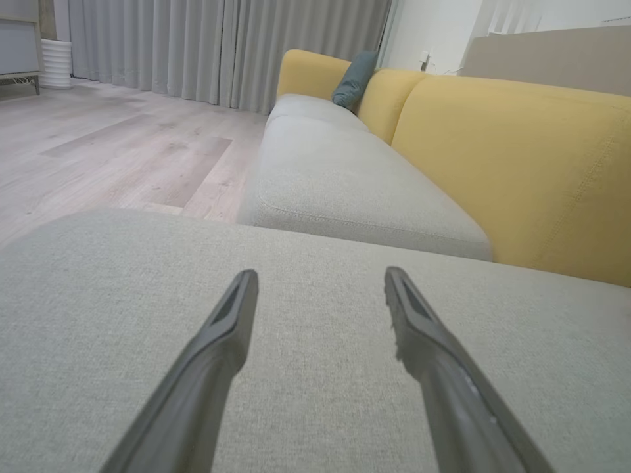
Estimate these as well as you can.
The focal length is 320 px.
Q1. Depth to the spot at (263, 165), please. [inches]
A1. The depth is 33.1 inches.

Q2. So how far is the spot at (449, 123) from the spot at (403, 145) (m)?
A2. Best guess: 0.388 metres.

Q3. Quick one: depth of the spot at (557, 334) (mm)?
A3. 343 millimetres from the camera.

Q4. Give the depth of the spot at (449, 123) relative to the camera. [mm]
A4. Maybe 1099 millimetres.

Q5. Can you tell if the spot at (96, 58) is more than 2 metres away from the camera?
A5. Yes

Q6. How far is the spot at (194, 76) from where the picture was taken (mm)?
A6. 3437 millimetres.

